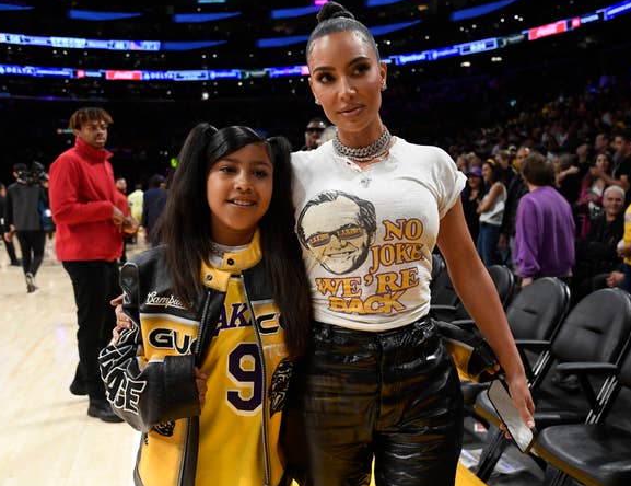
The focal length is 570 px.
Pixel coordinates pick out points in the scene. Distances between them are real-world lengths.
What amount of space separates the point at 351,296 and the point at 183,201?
1.44ft

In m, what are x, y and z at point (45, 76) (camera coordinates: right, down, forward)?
(-9.67, -5.97, 20.60)

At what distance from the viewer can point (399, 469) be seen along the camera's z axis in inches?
48.5

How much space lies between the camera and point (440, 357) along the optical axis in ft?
4.23

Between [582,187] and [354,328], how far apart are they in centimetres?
554

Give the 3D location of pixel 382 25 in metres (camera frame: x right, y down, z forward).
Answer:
(2.45, -7.99, 21.07)

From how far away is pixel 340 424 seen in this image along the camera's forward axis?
1213 millimetres

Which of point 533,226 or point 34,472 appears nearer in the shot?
point 34,472

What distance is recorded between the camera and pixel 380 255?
1220mm

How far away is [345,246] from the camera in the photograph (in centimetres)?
122

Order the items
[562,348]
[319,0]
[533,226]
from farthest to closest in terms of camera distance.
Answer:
[319,0] > [533,226] > [562,348]

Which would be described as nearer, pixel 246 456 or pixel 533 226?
pixel 246 456

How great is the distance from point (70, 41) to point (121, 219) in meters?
20.5

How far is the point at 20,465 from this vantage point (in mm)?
2800

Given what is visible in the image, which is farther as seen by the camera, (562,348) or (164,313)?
(562,348)

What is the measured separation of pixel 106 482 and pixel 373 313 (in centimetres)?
202

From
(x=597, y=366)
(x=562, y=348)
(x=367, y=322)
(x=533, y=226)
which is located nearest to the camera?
(x=367, y=322)

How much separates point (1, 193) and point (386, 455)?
10.4 m

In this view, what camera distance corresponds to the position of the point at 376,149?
130 centimetres

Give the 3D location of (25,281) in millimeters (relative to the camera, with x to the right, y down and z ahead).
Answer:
(-3889, 521, 7736)

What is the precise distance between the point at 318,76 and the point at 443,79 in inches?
793

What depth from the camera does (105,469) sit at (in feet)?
9.06

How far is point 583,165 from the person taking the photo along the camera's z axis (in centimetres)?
622
